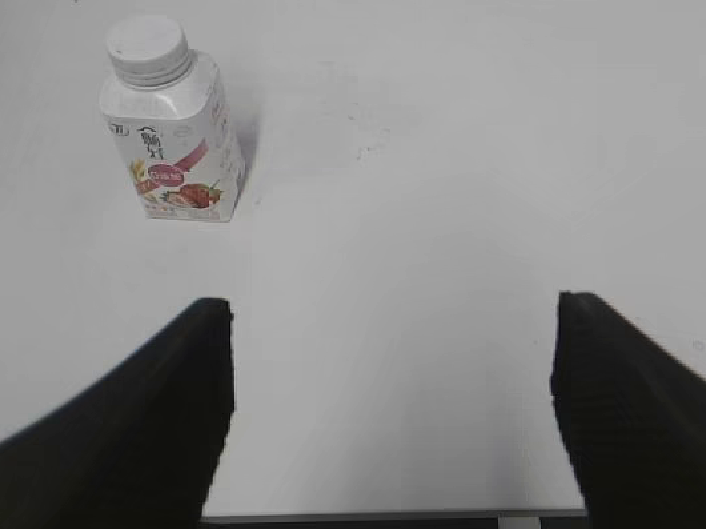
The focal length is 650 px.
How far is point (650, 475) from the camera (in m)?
0.083
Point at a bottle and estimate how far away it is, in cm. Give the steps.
Location: (176, 152)
Opposite edges: (140, 16), (194, 220)
Size in pixels = sqrt((194 - 140)^2 + (220 - 16)^2) = 211 px
Physical size ≈ 12.6 cm
Depth = focal length * physical size / size in pixels = 650 * 12.6 / 211 = 38.8 cm
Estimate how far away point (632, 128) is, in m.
0.474
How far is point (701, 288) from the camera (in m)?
0.396
